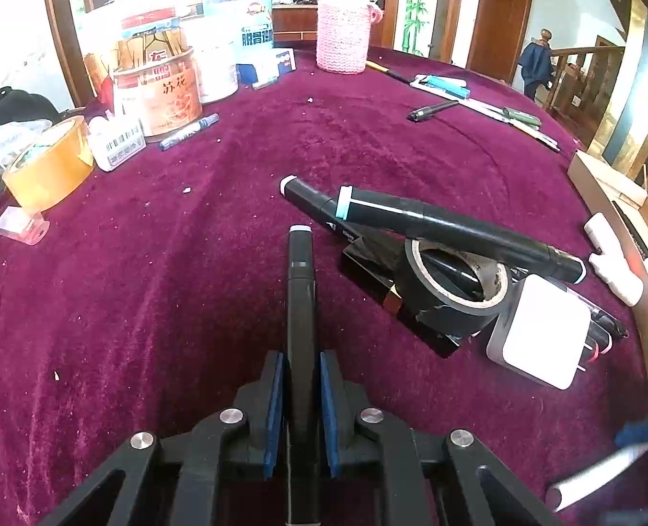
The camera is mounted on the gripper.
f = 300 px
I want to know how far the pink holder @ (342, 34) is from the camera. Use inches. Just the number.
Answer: 13.0
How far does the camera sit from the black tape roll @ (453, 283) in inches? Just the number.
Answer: 5.5
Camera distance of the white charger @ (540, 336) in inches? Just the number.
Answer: 4.3
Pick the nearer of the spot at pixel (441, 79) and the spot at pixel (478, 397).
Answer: spot at pixel (478, 397)
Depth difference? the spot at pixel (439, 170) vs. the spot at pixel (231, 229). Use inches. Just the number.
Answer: 2.3
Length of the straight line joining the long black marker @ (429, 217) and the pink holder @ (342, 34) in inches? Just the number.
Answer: 14.7
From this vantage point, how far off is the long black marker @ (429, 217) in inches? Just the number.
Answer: 4.7
